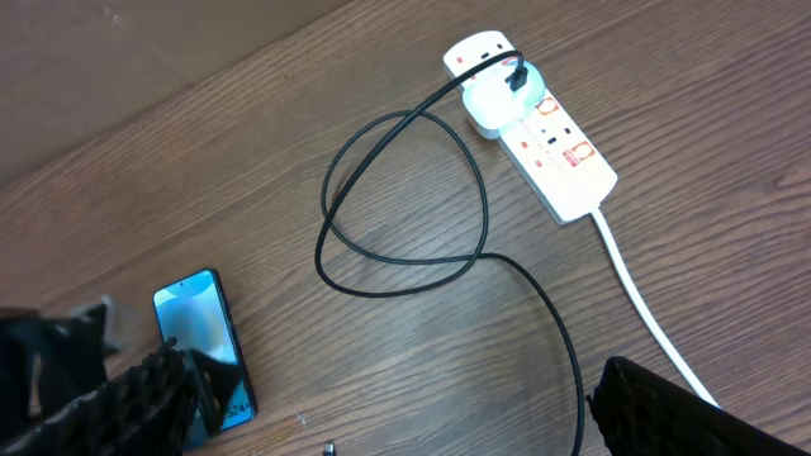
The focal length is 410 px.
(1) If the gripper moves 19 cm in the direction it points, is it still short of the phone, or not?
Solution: Yes
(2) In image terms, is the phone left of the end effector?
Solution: Yes
